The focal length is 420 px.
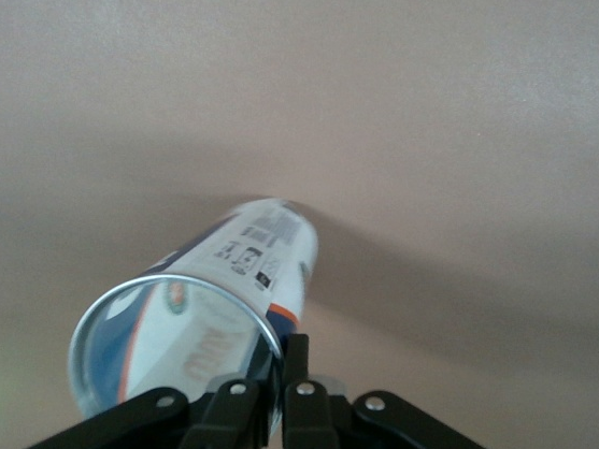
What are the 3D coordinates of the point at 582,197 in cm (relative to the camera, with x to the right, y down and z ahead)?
(21.1, -2.0, 30.3)

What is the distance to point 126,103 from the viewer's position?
33.5 cm

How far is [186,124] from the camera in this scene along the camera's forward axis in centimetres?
33.2

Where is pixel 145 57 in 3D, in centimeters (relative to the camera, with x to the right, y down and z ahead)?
(-12.0, -13.0, 32.4)

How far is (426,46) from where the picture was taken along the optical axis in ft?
0.962

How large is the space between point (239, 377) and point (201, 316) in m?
0.099

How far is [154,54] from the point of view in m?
0.322

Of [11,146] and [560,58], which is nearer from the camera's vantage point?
[560,58]

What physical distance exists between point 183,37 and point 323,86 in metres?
0.114

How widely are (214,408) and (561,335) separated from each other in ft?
1.062

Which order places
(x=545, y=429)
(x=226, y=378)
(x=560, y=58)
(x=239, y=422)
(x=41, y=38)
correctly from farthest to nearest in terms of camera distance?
(x=545, y=429) → (x=41, y=38) → (x=560, y=58) → (x=226, y=378) → (x=239, y=422)

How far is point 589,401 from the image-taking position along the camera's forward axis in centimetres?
34.1

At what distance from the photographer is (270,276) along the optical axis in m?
0.191

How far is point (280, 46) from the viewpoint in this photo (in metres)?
0.307

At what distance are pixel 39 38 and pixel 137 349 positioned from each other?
0.935 feet

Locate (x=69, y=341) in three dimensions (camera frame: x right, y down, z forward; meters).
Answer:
(-0.218, 0.111, 0.399)

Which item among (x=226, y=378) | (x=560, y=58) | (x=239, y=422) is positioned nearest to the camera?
(x=239, y=422)

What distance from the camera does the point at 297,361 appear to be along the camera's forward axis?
14.0 cm

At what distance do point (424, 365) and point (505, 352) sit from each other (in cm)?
6.7

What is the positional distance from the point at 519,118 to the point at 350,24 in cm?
14.1

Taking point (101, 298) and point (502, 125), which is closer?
point (101, 298)

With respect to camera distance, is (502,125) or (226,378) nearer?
(226,378)

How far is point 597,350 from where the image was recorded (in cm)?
33.0
